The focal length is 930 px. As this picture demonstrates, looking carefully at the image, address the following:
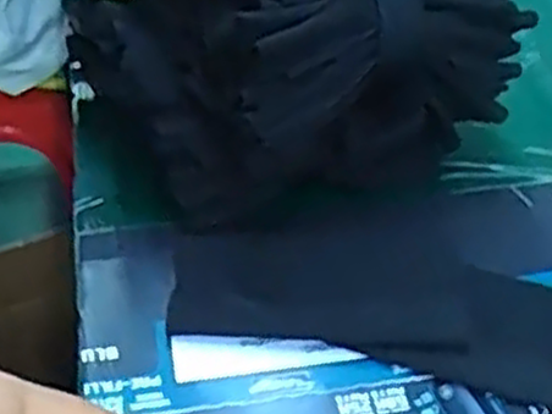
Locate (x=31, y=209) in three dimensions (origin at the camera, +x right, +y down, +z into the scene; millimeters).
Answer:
(-372, 4, 1409)

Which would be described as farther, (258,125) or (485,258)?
(485,258)

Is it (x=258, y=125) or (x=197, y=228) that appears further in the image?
(x=197, y=228)

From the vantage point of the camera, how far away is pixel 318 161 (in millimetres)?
553

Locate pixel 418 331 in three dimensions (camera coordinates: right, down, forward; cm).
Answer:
(8.0, 7.0, 52.2)

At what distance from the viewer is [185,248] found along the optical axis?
56.9 centimetres

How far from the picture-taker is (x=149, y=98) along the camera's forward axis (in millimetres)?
547

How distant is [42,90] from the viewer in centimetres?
107.0

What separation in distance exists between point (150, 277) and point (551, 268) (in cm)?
24.1

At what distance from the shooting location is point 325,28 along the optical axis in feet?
1.553

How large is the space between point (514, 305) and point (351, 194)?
0.387 feet

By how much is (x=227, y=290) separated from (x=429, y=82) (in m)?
0.166

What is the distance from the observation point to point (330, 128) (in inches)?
21.00

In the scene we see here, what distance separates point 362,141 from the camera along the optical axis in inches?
21.70

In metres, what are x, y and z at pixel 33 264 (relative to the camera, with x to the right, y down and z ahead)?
(-0.276, 0.066, 1.056)

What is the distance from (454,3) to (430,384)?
0.211 metres

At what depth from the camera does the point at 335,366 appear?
20.42 inches

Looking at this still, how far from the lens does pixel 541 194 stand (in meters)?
0.597

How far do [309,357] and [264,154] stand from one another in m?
0.119

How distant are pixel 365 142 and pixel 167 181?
0.123m
